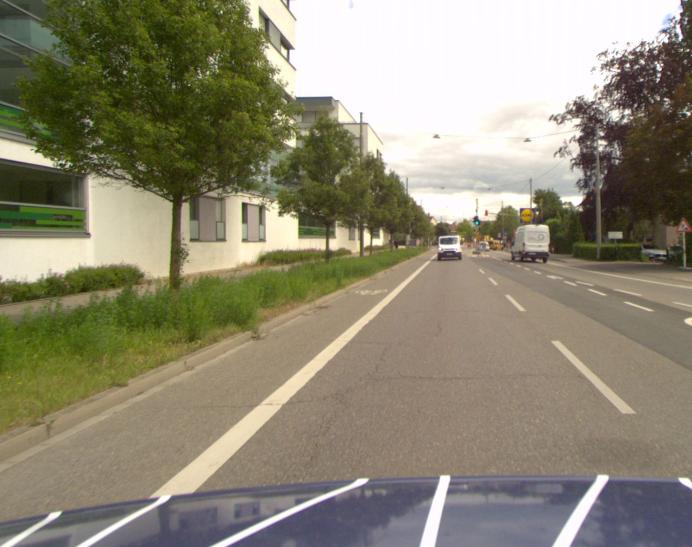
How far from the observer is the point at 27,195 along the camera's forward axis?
20.4 meters

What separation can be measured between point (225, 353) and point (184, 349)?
0.62 metres

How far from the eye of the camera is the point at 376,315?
10.9 m

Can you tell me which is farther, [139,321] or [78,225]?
[78,225]

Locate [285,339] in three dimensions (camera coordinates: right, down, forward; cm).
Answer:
(-96, 118, 897)

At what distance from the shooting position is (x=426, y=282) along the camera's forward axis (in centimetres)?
1846

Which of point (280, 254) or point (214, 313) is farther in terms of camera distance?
point (280, 254)

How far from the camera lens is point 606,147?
3607 cm

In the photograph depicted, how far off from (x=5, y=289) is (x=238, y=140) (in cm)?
853

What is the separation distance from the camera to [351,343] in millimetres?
8097

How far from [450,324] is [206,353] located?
483 cm

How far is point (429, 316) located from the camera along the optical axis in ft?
33.9

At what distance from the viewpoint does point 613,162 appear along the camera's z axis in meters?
35.8

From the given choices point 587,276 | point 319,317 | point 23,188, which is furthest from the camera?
point 587,276

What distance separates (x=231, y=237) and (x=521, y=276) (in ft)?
52.3

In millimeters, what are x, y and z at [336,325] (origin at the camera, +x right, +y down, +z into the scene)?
(-82, 1065, 10104)

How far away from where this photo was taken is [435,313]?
1062cm

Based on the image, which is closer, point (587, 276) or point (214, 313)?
point (214, 313)

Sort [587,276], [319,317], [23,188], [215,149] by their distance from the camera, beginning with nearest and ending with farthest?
1. [215,149]
2. [319,317]
3. [23,188]
4. [587,276]

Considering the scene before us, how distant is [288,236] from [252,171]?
84.1ft

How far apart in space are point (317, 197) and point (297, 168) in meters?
2.12

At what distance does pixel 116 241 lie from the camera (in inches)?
755

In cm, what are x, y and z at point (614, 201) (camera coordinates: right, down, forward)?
(2477, -653, 3846)
